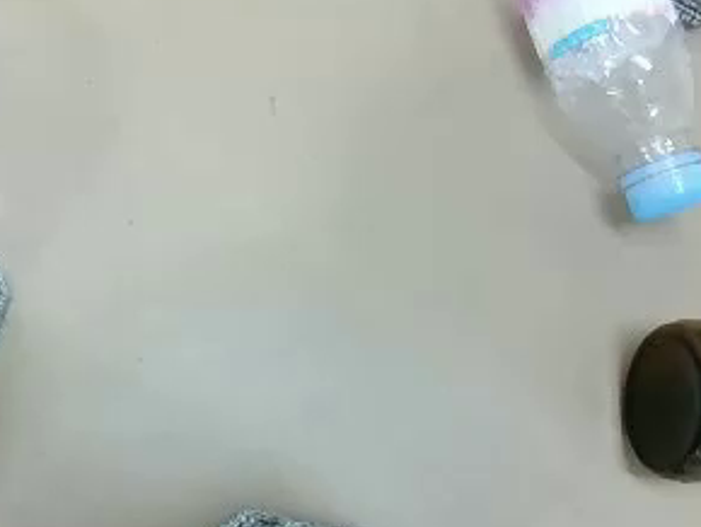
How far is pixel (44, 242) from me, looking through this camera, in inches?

10.2 inches

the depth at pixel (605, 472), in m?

0.298 meters

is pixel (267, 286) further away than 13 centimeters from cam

yes

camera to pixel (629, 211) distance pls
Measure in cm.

32.5 centimeters

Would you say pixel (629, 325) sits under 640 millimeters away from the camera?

yes

